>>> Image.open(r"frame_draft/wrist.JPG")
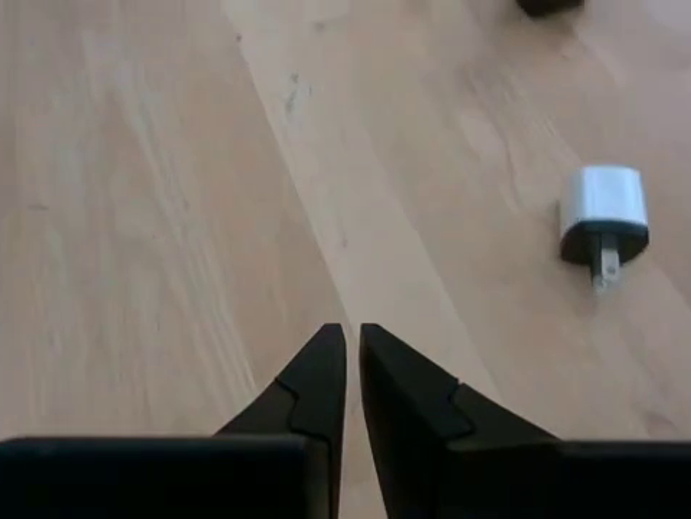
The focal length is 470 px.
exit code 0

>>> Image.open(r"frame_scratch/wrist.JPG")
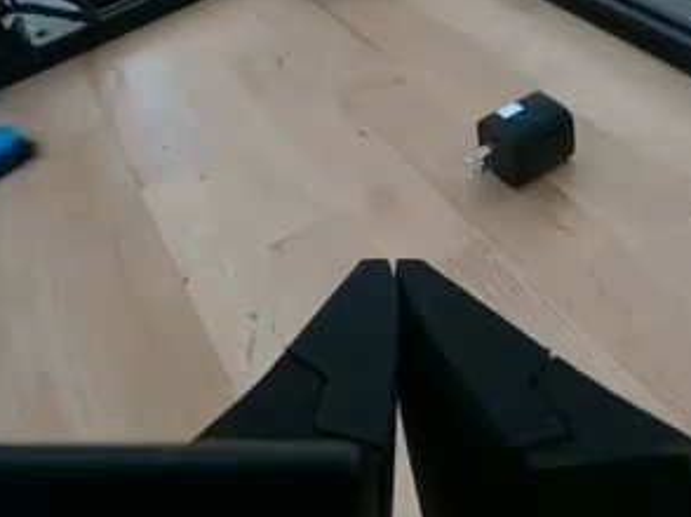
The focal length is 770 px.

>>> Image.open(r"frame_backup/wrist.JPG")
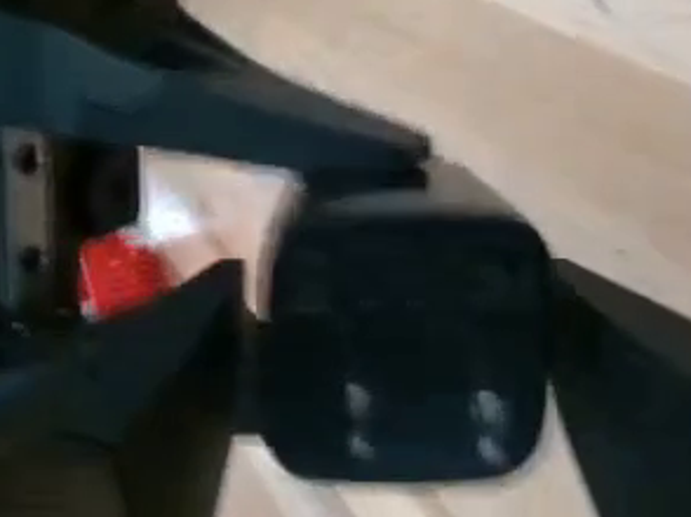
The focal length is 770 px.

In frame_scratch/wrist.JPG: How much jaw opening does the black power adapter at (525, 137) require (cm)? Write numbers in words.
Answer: five centimetres
